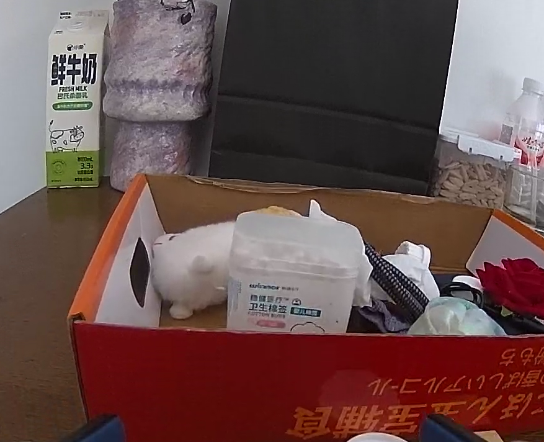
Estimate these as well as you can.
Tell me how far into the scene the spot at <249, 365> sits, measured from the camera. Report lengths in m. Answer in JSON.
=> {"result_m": 0.17}
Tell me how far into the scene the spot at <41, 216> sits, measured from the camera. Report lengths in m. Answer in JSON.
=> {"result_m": 0.46}
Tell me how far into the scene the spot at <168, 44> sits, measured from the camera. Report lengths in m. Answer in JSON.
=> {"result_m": 0.49}
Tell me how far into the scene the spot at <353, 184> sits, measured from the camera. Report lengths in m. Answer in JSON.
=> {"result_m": 0.54}
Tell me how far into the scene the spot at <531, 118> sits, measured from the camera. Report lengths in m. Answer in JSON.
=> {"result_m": 0.56}
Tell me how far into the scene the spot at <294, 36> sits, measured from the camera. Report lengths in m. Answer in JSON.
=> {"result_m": 0.50}
